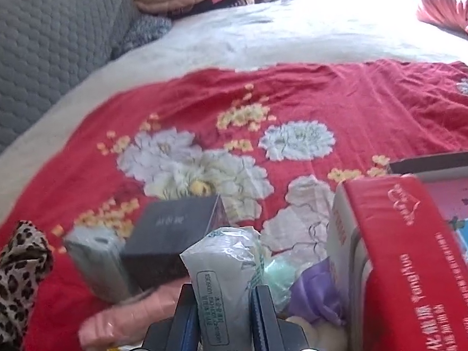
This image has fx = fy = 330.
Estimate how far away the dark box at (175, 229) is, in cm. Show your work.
Actual size ≈ 9.5 cm
Edges: (133, 280), (203, 196)
Apparent size = √((203 - 133)² + (280 - 196)²) = 109 px
Depth = focal length · actual size / apparent size = 330 · 9.5 / 109 = 28.8 cm
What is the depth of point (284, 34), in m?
0.91
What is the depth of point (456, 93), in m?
0.43
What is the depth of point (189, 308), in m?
0.10
